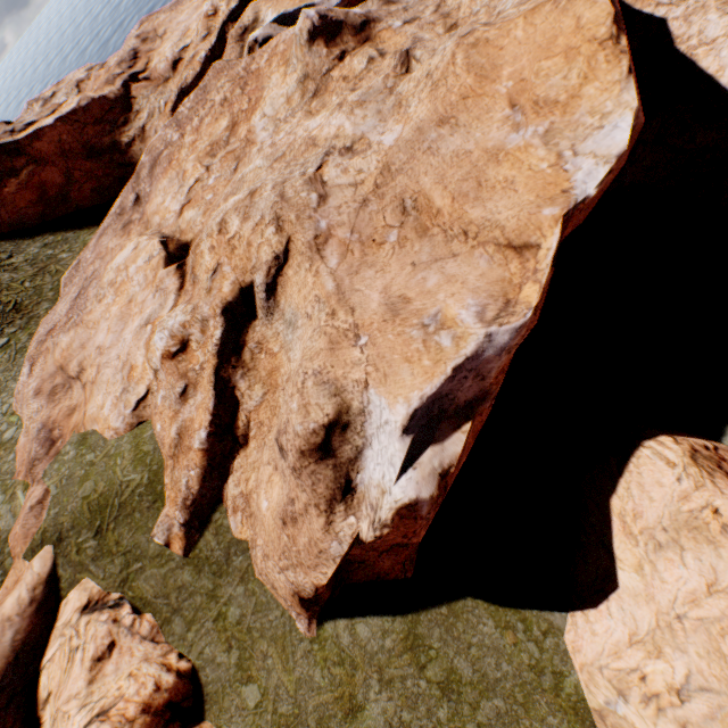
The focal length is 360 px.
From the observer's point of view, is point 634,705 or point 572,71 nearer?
point 634,705

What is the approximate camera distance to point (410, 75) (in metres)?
21.0

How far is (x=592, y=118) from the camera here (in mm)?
13922

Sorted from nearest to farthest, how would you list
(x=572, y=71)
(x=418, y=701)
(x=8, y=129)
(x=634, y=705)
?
(x=634, y=705) → (x=418, y=701) → (x=572, y=71) → (x=8, y=129)

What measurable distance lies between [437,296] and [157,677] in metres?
18.2

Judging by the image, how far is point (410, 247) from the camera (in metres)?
16.1

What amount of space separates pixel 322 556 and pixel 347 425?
15.9 ft

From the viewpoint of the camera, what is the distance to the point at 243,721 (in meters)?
13.5

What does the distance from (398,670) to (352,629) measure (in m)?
2.11

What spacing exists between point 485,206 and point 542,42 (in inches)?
303

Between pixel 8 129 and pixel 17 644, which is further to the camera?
pixel 8 129

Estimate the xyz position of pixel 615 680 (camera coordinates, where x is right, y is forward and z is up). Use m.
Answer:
(7.76, 11.21, -9.76)

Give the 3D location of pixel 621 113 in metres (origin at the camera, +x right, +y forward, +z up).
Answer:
(9.43, 13.33, 9.18)

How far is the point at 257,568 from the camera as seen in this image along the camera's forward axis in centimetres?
1571

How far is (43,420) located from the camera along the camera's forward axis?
71.6ft

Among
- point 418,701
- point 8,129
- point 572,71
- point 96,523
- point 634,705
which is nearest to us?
point 634,705

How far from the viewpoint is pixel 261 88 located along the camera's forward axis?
28.7m

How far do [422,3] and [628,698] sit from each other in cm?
3883

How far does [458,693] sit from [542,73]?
78.7 feet

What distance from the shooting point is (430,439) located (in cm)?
1178

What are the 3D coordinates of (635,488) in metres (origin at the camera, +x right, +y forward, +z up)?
(9.81, 13.16, -4.50)

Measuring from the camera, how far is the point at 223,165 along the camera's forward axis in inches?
1079

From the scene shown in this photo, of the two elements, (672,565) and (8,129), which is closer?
(672,565)
